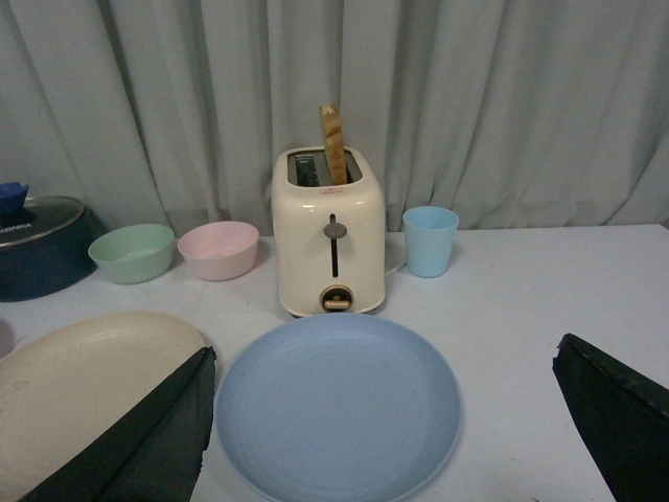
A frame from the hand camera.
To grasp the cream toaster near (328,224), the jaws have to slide left.
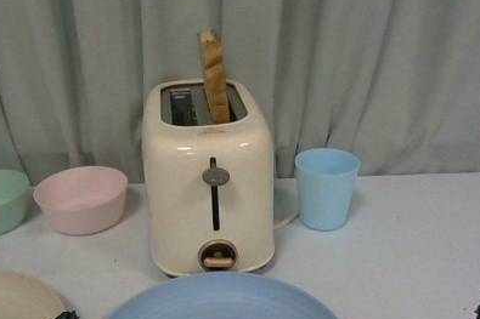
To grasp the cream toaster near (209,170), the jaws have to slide left.
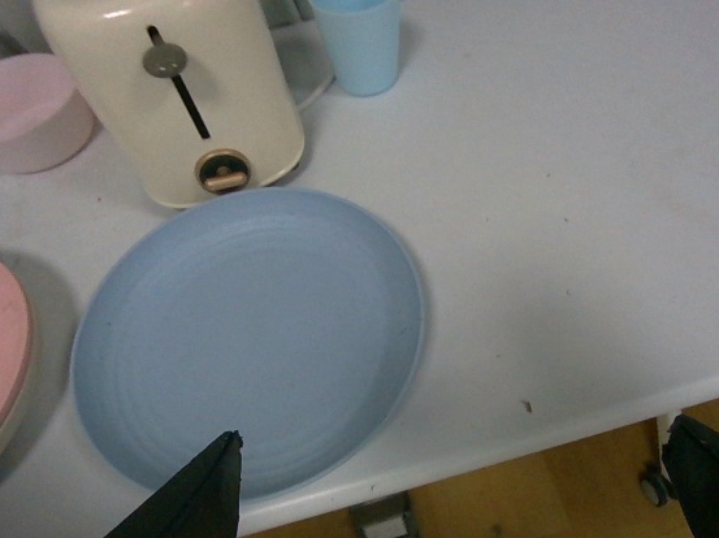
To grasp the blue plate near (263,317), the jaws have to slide left.
